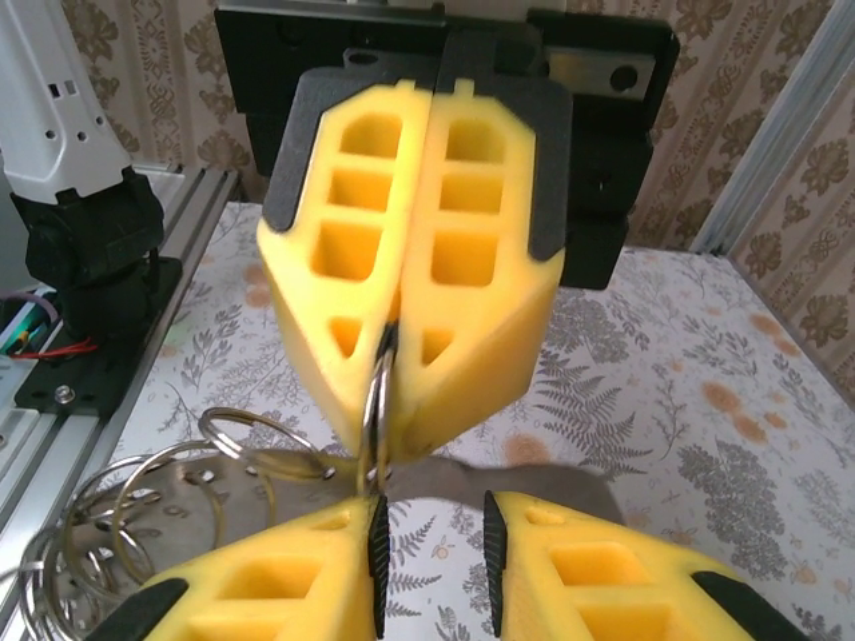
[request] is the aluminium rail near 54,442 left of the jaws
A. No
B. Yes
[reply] B. Yes
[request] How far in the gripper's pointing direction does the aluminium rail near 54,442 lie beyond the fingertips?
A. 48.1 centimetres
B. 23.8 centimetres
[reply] B. 23.8 centimetres
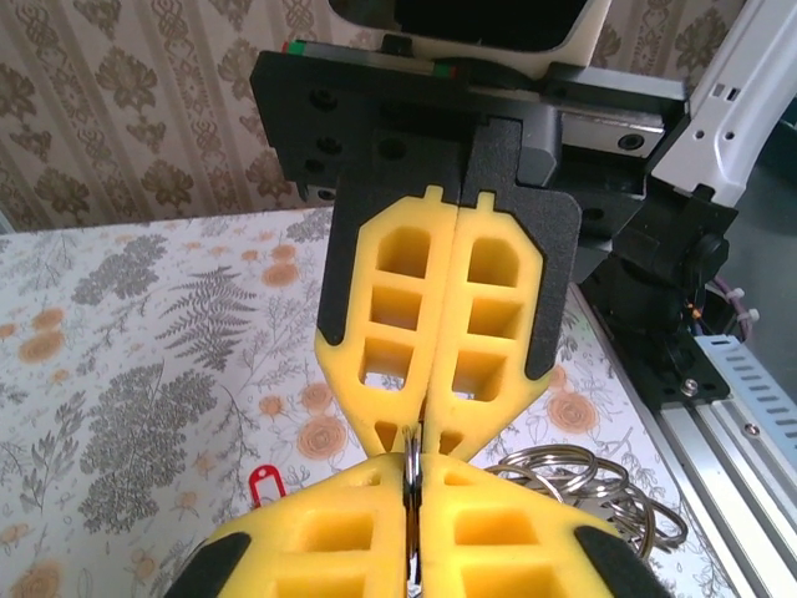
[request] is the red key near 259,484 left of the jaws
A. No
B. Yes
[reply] B. Yes
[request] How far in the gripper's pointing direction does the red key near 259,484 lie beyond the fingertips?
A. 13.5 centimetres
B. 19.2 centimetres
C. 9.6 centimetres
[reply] B. 19.2 centimetres
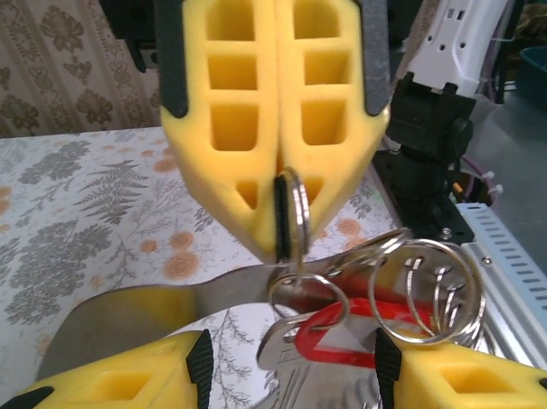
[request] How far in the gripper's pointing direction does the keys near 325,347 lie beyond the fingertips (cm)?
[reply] 0.7 centimetres.
